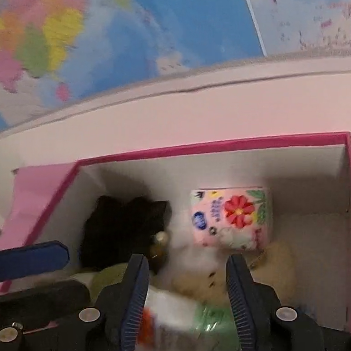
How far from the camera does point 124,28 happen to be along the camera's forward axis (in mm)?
242

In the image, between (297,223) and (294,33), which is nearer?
(294,33)

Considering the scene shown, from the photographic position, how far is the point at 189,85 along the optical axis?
260mm

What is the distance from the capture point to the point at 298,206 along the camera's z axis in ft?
0.766

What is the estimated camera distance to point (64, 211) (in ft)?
0.952

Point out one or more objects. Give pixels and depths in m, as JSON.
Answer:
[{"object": "tissue pack", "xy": [230, 218], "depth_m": 0.234}, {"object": "green-and-orange packet", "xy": [186, 329], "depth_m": 0.173}]

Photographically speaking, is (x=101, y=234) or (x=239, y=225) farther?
(x=101, y=234)

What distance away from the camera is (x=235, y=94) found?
0.244m

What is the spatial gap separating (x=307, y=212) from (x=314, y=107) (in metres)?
0.095

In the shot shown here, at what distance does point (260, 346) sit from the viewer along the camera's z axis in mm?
65

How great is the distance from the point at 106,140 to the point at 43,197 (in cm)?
21.3

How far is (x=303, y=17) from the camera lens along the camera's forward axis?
167 millimetres

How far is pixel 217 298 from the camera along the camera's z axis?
7.39 inches

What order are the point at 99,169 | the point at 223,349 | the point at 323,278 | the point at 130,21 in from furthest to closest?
the point at 99,169
the point at 130,21
the point at 323,278
the point at 223,349

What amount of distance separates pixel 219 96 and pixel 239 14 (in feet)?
0.273

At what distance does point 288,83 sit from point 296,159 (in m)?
0.065

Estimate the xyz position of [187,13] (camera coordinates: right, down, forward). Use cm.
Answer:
(0.9, -13.6, 20.7)

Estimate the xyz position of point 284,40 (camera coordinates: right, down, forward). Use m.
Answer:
(0.083, -0.106, 0.188)
